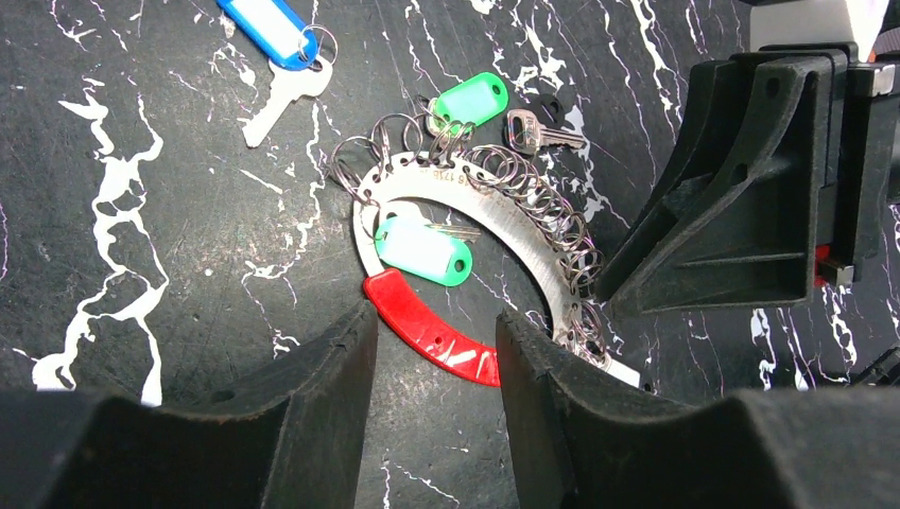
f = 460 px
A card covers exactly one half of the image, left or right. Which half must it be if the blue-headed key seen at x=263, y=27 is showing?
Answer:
right
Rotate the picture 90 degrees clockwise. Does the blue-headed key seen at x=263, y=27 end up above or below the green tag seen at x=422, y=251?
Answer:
above
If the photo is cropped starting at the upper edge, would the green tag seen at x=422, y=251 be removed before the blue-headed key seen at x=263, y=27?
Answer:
no
